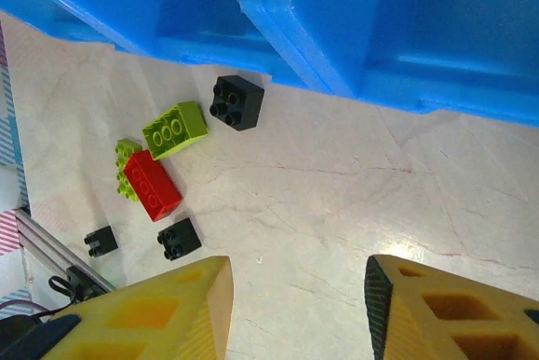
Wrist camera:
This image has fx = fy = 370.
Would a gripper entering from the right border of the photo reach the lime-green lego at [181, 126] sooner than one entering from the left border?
No
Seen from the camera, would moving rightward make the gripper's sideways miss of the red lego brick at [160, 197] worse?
Yes
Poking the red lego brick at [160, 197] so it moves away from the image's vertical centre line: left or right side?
Right
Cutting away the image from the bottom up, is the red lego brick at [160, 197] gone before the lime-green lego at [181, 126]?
Yes
